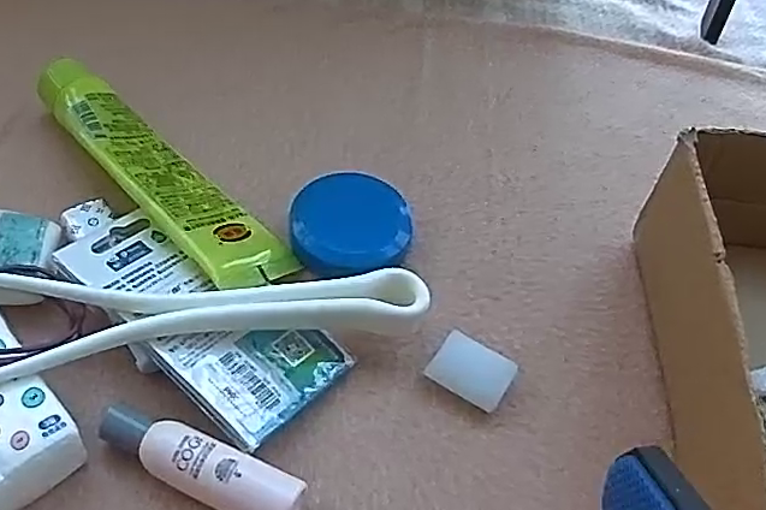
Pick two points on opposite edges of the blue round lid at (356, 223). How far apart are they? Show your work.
Physical span ≈ 4.9 cm
Edge pixels: (289, 223), (413, 223)
Span in the image = 413 - 289 = 124 px
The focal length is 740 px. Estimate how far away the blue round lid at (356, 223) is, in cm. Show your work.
Depth = focal length * physical span / span in the image = 740 * 4.9 / 124 = 29.2 cm
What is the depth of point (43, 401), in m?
0.230
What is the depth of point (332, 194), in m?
0.302
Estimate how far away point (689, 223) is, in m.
0.241
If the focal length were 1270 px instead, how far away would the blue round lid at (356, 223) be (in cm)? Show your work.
Depth = focal length * physical span / span in the image = 1270 * 4.9 / 124 = 50.2 cm
